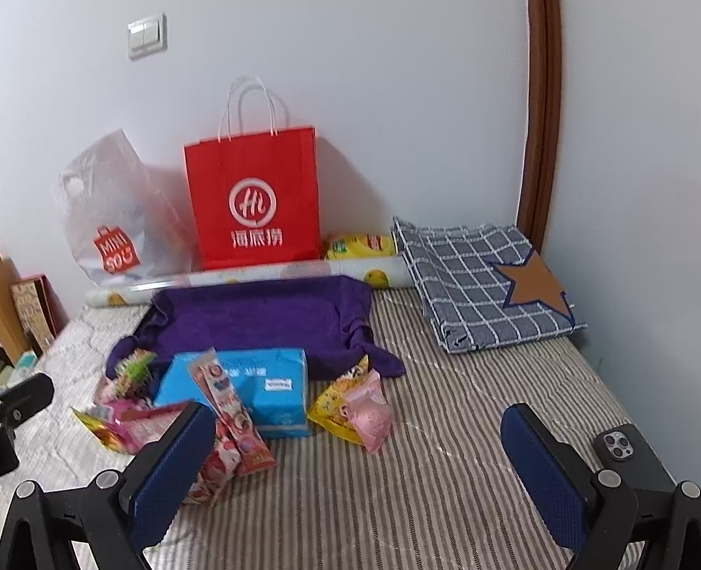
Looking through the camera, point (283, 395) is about 30.6 centimeters away.
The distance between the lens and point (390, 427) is 33.7 centimeters.
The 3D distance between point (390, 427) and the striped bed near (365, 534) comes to 12.4 centimeters.
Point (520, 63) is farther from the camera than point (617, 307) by 9.5 centimeters.
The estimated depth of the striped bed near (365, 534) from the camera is 23.0 centimeters.
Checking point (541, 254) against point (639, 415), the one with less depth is point (639, 415).
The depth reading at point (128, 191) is 49.3 centimeters.
